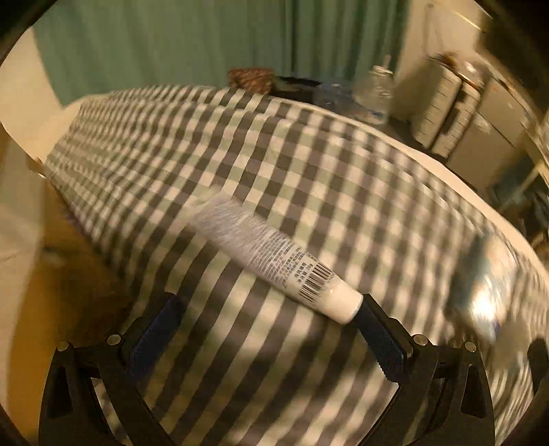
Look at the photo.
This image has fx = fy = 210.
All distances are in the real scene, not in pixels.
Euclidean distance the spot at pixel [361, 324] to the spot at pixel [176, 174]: 5.7 in
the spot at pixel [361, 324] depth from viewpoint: 3.5 in
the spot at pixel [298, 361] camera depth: 3.5 in
